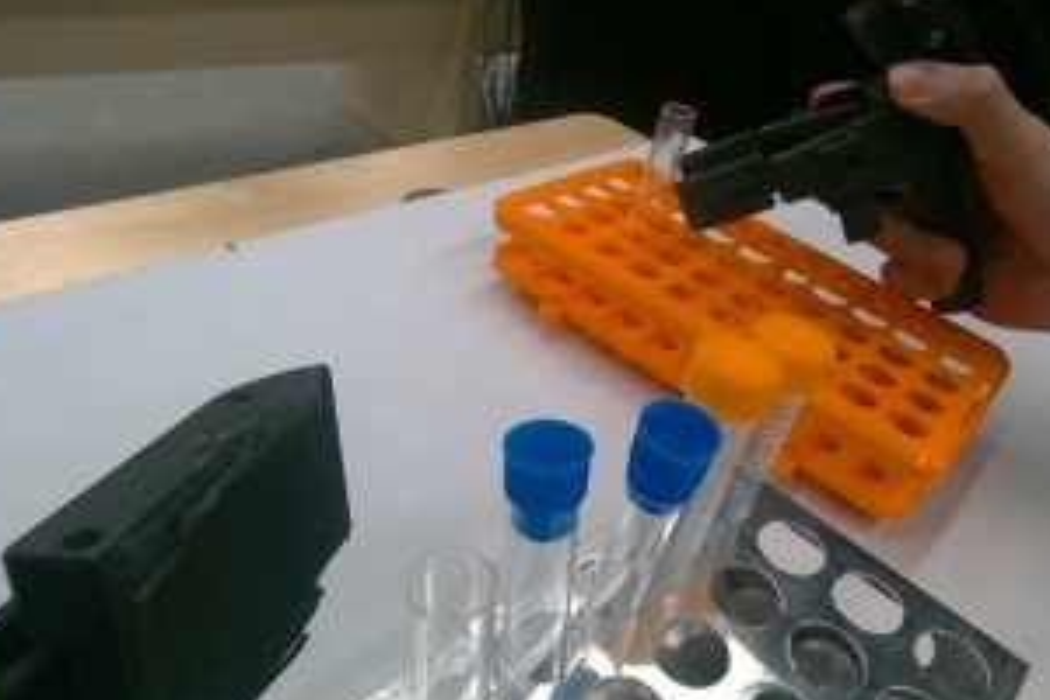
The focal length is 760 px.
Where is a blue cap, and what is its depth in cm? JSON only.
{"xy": [677, 442], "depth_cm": 14.1}
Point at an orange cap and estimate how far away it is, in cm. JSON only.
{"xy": [733, 372], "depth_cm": 16.3}
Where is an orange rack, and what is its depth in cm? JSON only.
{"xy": [649, 281], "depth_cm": 34.6}
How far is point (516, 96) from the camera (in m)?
1.527
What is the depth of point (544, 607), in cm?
16.4
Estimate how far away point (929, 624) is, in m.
0.193
